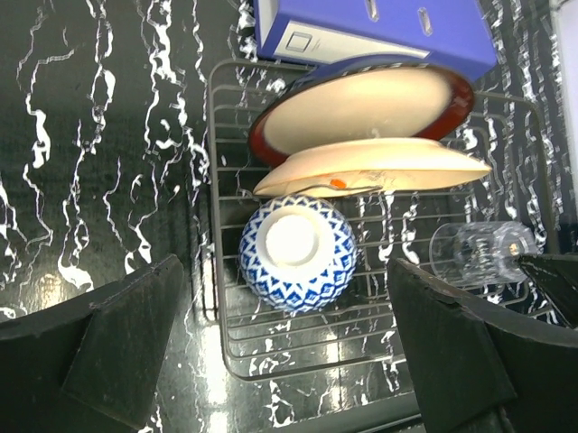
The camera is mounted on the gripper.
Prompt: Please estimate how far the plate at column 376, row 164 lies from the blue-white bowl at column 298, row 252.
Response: About 10.7 cm.

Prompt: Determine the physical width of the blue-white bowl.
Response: About 10.5 cm.

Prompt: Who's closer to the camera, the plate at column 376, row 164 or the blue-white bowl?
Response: The plate.

